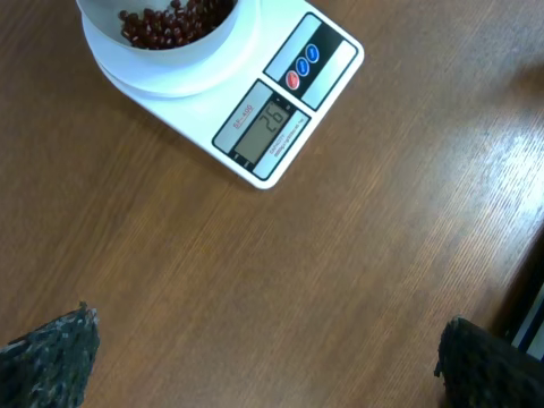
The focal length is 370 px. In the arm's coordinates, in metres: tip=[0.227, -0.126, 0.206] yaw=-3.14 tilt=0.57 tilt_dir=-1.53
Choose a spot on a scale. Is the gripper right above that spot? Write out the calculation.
Scale: at (245, 100)
Going straight down, the gripper lands at: (279, 274)
Error right in the picture ≈ -0.030 m
Error up in the picture ≈ 0.143 m
Picture right, in the arm's axes = (cos(yaw), sin(yaw)) = (cos(-3.14), sin(-3.14)) = (-1.000, -0.002)
Picture up, in the arm's axes = (-sin(yaw), cos(yaw)) = (0.002, -1.000)
Move = error right * picture right + error up * picture up = -0.030 * (-1.000, -0.002) + 0.143 * (0.002, -1.000) = (0.030, -0.143) m
New position = tip + move = (0.227, -0.126) + (0.030, -0.143) = (0.257, -0.269) m
Distance to move = sqrt(0.030^2 + (-0.143)^2) = 0.146 m
Lined up (within 0.02 m)? 0.146 >= 0.02, so no
